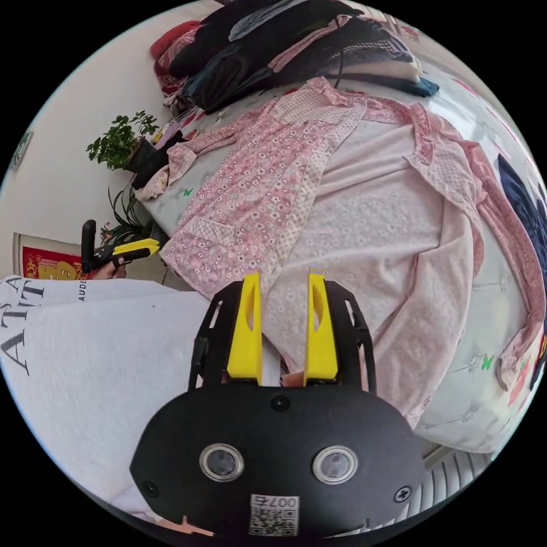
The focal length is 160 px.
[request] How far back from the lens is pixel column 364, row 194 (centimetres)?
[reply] It's roughly 18.1 centimetres from the lens.
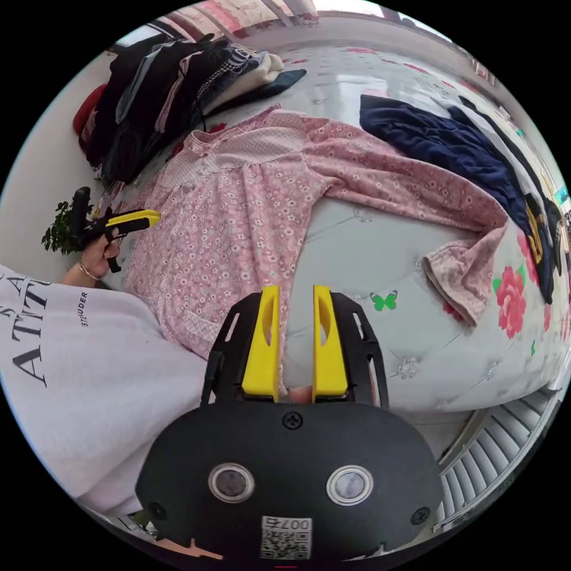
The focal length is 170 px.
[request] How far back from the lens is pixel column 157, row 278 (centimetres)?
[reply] It's roughly 31.2 centimetres from the lens.
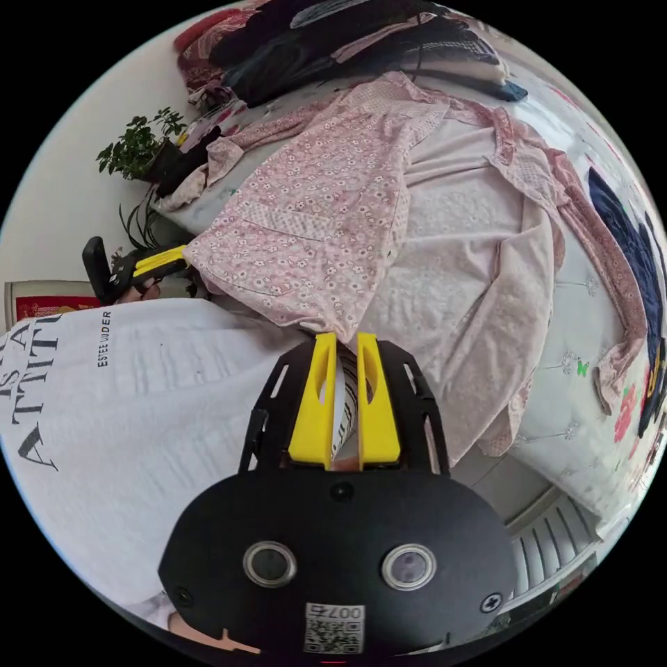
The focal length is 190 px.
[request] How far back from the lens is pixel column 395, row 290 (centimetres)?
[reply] It's roughly 23.1 centimetres from the lens.
